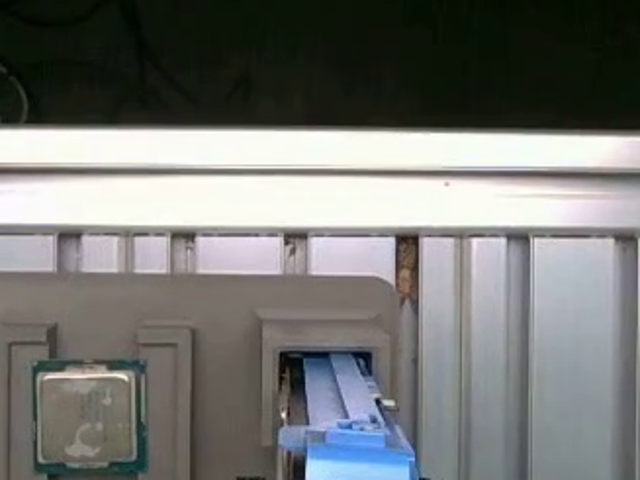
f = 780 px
If objects are stored in an array ordered by image column, with index 0 at the left, which gets the last index: the processor chip at column 91, row 418 or the disk at column 333, row 386?
Options: the disk | the processor chip
the disk
If the wrist turned the camera toward the processor chip at column 91, row 418, would it be turning right or left?
Options: right | left
left
